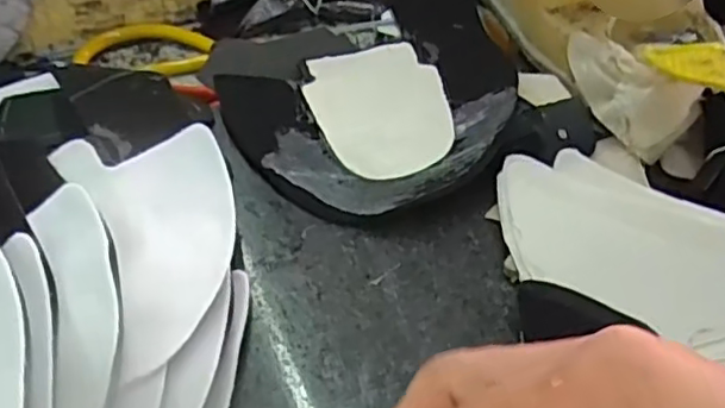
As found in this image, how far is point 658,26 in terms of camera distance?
0.433m

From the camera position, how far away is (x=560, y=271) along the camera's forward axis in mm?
344

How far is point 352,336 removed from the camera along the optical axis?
13.42 inches

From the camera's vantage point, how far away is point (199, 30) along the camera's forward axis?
0.527m

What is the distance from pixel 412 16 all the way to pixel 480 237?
0.650ft

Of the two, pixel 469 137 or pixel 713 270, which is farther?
pixel 469 137

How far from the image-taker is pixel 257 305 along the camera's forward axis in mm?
347

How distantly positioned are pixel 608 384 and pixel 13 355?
20.5 centimetres

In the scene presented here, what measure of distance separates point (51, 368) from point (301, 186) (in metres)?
0.166

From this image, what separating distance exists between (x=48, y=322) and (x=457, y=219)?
0.205 metres

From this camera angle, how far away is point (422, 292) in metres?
0.357

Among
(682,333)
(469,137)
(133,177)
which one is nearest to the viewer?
(682,333)

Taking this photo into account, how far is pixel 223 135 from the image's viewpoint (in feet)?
1.375

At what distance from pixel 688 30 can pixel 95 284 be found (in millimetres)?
352

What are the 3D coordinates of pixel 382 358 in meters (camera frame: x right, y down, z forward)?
(0.009, 0.071, 0.333)

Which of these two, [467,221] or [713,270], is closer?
[713,270]

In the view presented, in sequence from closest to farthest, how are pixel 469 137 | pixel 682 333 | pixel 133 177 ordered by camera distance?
pixel 682 333 < pixel 133 177 < pixel 469 137

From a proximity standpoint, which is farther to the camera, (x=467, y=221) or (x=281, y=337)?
(x=467, y=221)

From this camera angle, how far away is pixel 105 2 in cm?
49.6

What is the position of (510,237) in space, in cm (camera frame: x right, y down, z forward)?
(7.4, 1.7, 36.3)

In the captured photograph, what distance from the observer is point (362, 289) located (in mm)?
358

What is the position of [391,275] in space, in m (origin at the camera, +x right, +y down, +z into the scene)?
(0.014, 0.036, 0.362)

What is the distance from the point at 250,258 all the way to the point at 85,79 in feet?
0.533
